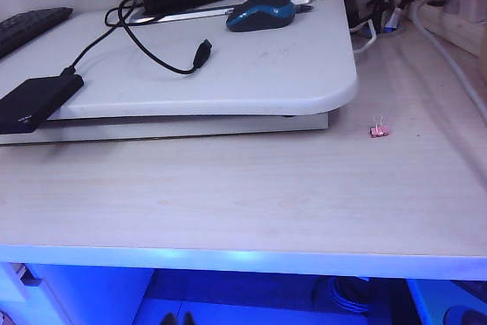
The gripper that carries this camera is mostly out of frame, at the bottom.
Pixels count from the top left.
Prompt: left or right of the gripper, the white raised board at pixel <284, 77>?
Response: right

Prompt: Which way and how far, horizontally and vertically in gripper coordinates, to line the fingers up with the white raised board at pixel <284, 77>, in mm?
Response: 69 millimeters to the right, then 57 millimeters down

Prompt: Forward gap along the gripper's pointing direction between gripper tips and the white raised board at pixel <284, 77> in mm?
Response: 335 millimeters

